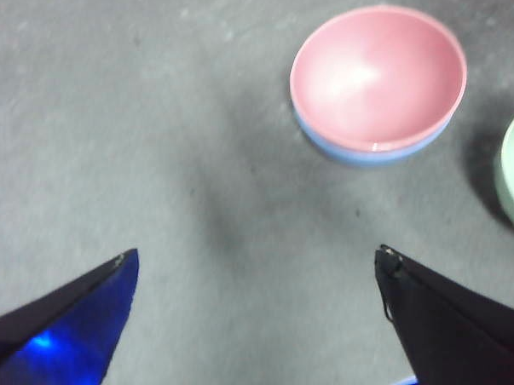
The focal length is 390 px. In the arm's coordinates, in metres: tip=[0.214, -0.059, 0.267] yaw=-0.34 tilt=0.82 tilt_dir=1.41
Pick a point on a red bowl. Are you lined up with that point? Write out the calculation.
Red bowl: at (378, 73)
Spot straight below the gripper: (311, 328)
Gap right in the image ≈ 0.092 m
Gap up in the image ≈ 0.258 m
Image right, in the arm's axes = (cos(yaw), sin(yaw)) = (cos(-0.34), sin(-0.34)) = (0.943, -0.333)
Image up, in the arm's axes = (-sin(yaw), cos(yaw)) = (0.333, 0.943)
Move = gap right × image right + gap up × image up = 0.092 × (0.943, -0.333) + 0.258 × (0.333, 0.943) = (0.173, 0.213) m
New position = tip + move = (0.214, -0.059) + (0.173, 0.213) = (0.387, 0.154) m
Length of the move = √(0.173² + 0.213²) = 0.274 m
Lined up (within 0.02 m)? 0.274 ≥ 0.02, so no
